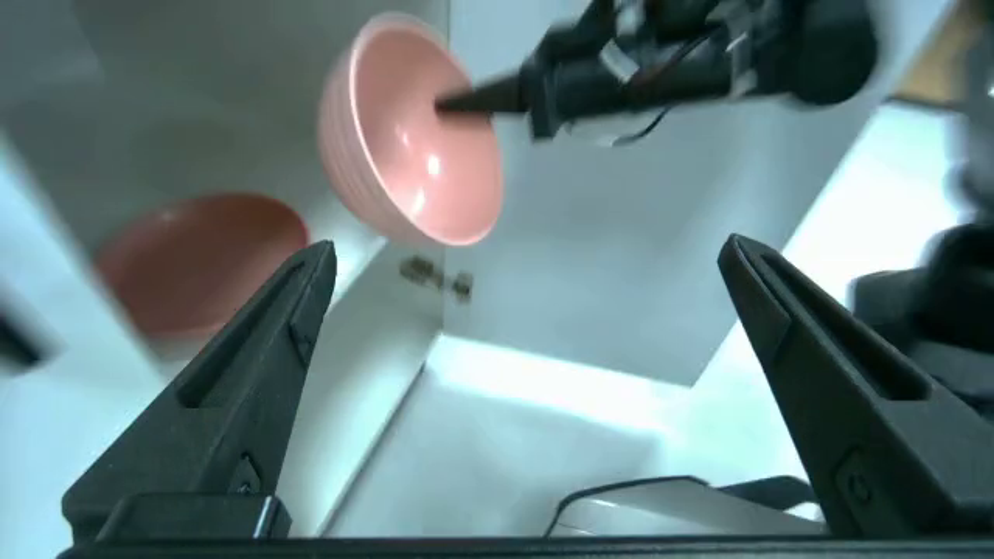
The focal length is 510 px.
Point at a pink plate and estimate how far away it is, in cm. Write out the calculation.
Location: (194, 256)
Endpoints: (127, 310), (281, 203)
Apparent size = √((281 - 127)² + (310 - 203)²) = 188 px
Real size ≈ 15.5 cm
Distance = focal length · real size / apparent size = 510 · 15.5 / 188 = 42.0 cm
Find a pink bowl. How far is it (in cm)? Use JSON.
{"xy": [412, 162], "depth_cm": 37.9}
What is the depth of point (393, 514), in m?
0.70
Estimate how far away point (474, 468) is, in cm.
76.1
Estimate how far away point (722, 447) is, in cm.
83.0
